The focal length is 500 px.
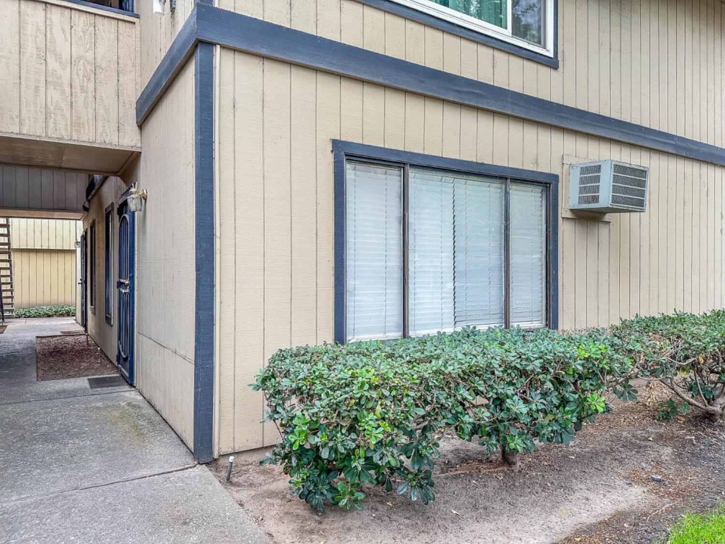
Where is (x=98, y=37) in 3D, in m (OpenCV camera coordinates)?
(-2.33, -2.07, 4.41)

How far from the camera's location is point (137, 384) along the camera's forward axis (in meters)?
4.82

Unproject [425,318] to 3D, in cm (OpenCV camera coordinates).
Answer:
(51, 38, 405)

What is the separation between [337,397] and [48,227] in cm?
1390

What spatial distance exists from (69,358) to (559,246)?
6173 millimetres

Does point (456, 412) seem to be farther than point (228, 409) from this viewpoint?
No

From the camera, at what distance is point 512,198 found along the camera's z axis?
459 centimetres

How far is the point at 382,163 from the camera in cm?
380

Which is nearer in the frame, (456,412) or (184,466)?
(456,412)

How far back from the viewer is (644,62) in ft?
18.4

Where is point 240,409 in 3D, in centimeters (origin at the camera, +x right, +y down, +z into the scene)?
(-77, 87, 317)

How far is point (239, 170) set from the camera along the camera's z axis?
3158mm

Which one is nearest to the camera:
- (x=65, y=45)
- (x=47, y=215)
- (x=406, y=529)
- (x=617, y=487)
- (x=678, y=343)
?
(x=406, y=529)

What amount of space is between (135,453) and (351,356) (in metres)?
1.62

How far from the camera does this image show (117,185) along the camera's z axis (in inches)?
234

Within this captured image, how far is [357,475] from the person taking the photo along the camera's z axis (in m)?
2.18

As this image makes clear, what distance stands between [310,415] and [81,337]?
8157mm

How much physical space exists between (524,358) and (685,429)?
212 centimetres

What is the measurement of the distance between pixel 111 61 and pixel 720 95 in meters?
7.24

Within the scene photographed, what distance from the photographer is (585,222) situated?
508cm

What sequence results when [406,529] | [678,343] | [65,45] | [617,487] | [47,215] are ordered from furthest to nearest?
[47,215], [65,45], [678,343], [617,487], [406,529]

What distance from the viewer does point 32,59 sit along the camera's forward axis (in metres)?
4.13

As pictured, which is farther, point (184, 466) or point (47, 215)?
point (47, 215)
